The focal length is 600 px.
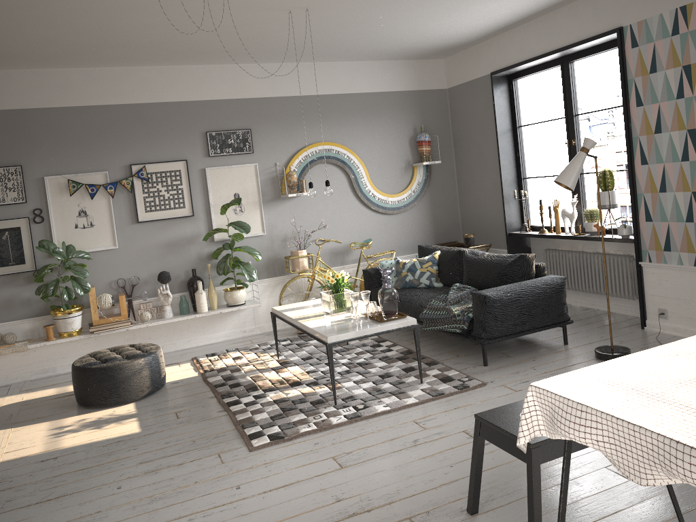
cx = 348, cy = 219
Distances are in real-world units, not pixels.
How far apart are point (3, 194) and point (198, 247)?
191 cm

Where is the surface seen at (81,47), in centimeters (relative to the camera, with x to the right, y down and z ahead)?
(-233, -151, 527)

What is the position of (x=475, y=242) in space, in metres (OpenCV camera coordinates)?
(1.60, 0.28, 7.53)

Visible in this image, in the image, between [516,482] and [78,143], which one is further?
[78,143]

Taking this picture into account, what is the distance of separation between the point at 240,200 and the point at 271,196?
0.60 m

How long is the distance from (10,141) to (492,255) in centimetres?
471

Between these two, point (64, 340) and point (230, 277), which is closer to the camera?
point (64, 340)

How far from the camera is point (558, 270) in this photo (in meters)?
6.48

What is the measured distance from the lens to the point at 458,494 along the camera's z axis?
2.91m

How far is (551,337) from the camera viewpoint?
5334 mm

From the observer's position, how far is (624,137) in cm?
4289

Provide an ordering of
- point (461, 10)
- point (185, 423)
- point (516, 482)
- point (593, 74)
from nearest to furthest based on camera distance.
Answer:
point (516, 482), point (185, 423), point (461, 10), point (593, 74)

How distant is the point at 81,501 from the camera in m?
3.25

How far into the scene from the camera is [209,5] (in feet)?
14.9

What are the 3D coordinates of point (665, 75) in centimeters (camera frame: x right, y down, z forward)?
(254, -116, 482)

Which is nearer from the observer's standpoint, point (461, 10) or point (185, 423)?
point (185, 423)

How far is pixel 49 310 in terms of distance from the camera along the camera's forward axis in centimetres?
576

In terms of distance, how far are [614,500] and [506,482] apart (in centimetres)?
49

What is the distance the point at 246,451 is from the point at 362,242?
360 cm

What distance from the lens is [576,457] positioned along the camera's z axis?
10.3 feet

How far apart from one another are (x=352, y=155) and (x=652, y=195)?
330 cm

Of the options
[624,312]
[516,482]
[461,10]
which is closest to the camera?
[516,482]

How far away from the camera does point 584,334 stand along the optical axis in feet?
17.5
